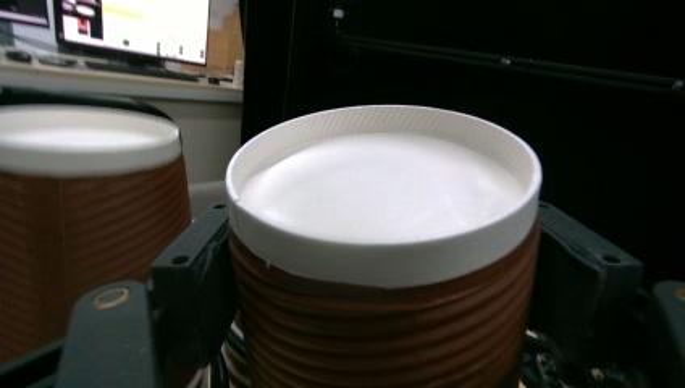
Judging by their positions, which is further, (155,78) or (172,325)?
(155,78)

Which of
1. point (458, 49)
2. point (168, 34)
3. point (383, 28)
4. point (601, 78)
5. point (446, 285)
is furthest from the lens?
point (168, 34)

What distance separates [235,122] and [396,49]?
90.7cm

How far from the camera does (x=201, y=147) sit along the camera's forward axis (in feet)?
5.546

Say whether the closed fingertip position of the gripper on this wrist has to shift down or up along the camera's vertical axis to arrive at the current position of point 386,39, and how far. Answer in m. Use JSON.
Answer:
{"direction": "up", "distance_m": 0.587}

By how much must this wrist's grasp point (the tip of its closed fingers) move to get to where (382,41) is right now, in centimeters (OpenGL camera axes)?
(13.8, 58.1, -119.8)

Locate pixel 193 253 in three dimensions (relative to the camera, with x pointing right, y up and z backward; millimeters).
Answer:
(-32, -12, -74)

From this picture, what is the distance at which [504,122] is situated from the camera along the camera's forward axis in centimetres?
109.8

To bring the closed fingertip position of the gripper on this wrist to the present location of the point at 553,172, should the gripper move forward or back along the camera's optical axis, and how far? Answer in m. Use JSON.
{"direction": "forward", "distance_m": 0.924}

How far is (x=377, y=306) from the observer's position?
0.061 meters

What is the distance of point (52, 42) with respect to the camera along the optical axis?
148.6 centimetres

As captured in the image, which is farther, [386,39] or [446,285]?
[386,39]

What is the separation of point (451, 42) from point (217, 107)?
109.8 centimetres

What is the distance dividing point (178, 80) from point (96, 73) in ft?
1.106

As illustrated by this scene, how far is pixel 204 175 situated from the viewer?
1753 millimetres

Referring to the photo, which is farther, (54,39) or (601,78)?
(54,39)

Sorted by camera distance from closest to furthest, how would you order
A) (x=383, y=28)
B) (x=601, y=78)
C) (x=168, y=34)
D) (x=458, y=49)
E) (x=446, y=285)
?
(x=446, y=285) < (x=601, y=78) < (x=458, y=49) < (x=383, y=28) < (x=168, y=34)

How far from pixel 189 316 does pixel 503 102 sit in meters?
1.193

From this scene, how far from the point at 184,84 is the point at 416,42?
3.343ft

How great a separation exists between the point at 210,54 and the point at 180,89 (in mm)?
457

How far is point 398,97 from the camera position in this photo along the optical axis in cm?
131.0

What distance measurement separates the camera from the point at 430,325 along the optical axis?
62 millimetres

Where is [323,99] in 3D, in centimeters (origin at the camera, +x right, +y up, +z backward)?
(-8.2, 41.3, -153.0)

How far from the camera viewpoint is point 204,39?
1789mm

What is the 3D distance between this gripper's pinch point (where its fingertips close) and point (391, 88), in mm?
1289

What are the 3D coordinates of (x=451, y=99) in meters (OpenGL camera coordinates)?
(0.370, 0.323, -1.192)

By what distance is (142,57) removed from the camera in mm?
1669
